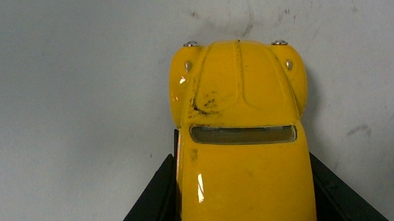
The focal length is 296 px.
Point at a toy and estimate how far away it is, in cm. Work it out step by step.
Location: (241, 101)
Edge pixels: (176, 161), (308, 152)
Size in the image = √((308 - 176)² + (161 - 152)²) = 132 px
True size ≈ 3.8 cm
Distance from the camera = focal length · true size / size in the image = 296 · 3.8 / 132 = 8.5 cm
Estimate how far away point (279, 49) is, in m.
0.102
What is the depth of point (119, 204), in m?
0.112
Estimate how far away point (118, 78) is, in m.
0.122
